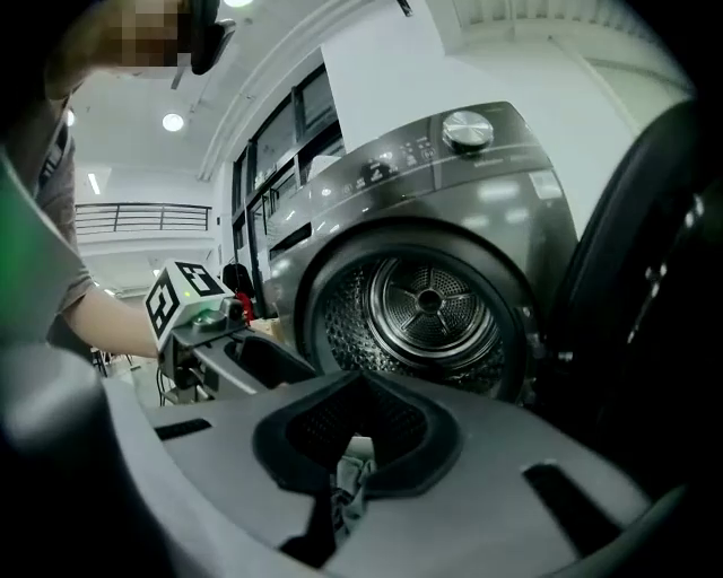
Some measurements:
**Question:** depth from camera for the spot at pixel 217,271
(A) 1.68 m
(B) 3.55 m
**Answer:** B

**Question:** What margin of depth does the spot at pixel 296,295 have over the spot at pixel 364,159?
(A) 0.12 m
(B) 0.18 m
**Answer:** A

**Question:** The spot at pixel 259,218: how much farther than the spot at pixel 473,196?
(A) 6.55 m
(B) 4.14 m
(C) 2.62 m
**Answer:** C

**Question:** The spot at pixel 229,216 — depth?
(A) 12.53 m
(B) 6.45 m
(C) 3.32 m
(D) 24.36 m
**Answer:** C

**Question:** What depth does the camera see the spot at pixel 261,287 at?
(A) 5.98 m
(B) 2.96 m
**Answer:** B

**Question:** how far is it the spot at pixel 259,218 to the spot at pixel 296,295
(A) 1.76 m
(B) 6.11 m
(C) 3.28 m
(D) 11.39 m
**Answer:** C

